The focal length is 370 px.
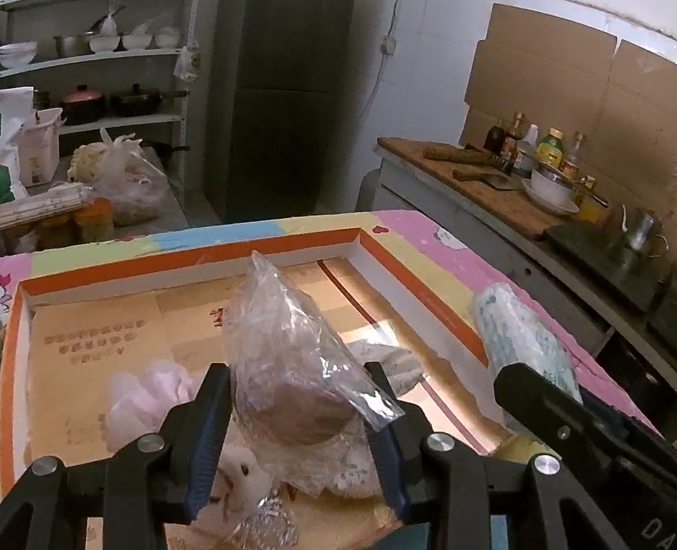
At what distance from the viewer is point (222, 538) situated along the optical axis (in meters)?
0.118

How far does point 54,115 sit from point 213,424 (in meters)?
1.406

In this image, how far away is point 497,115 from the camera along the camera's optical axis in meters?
1.258

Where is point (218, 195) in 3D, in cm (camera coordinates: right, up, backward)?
(-64.4, 43.3, -188.7)

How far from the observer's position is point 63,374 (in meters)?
0.178

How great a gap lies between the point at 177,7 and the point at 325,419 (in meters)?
2.114

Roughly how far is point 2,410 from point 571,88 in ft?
4.917

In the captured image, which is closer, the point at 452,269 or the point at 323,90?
the point at 452,269

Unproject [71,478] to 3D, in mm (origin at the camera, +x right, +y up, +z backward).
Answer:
(-59, -47, -58)

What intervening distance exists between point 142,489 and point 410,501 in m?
0.055

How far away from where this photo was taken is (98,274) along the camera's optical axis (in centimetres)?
22.5

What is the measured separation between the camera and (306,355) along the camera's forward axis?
0.094 meters

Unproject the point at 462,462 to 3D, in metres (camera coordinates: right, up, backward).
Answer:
(0.029, -0.041, -0.071)

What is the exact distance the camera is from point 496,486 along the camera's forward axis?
6.7cm

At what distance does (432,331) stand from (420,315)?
1.7 centimetres

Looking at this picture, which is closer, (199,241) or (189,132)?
(199,241)

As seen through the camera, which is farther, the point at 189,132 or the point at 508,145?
the point at 189,132

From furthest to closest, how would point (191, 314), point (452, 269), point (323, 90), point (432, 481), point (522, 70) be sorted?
1. point (323, 90)
2. point (522, 70)
3. point (452, 269)
4. point (191, 314)
5. point (432, 481)

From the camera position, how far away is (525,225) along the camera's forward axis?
0.756m

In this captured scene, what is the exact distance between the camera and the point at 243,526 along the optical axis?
4.75 inches

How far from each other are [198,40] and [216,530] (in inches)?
84.21

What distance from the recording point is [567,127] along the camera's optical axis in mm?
1037

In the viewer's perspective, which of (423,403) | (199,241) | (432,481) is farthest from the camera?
(199,241)
